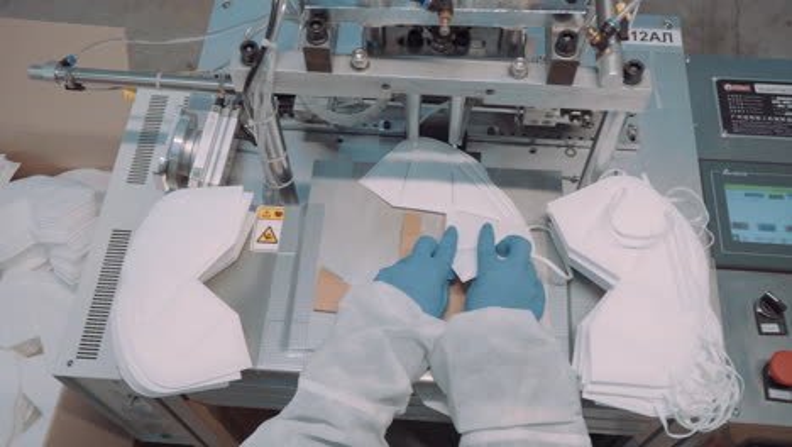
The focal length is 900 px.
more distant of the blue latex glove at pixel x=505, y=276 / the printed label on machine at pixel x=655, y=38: The printed label on machine
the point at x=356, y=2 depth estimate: 820 mm
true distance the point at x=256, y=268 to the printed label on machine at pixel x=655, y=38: 562 mm
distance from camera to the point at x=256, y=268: 927 mm
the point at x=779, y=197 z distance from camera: 1006 mm
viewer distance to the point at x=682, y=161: 1016 mm
